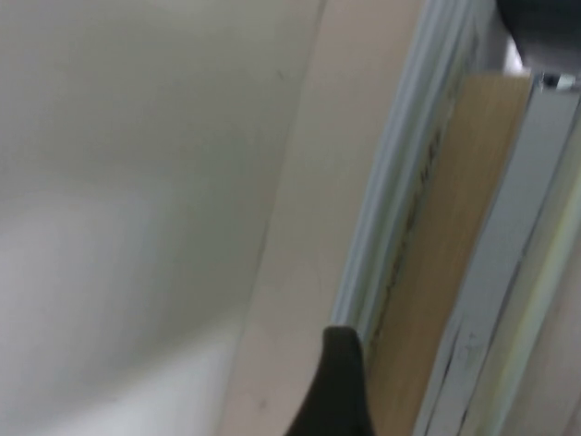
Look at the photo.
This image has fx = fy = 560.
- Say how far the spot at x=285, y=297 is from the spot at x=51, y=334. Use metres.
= 0.090
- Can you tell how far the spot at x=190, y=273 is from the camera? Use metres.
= 0.155
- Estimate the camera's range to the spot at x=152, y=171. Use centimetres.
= 12.7
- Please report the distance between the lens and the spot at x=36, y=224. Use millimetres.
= 102
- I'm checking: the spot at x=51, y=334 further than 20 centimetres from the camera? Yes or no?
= no
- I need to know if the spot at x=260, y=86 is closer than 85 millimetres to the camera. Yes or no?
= no
